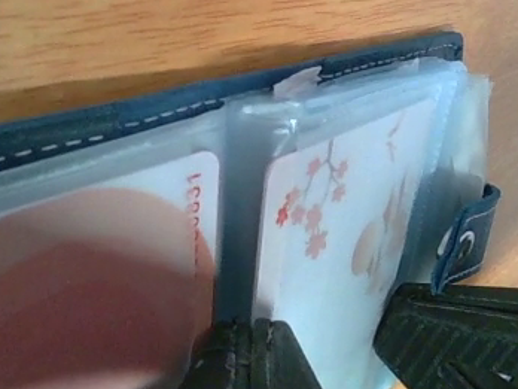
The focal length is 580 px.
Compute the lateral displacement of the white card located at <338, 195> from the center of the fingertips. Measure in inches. Looks like 0.6 in right.
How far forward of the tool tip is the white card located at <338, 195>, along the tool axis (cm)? 2.4 cm.
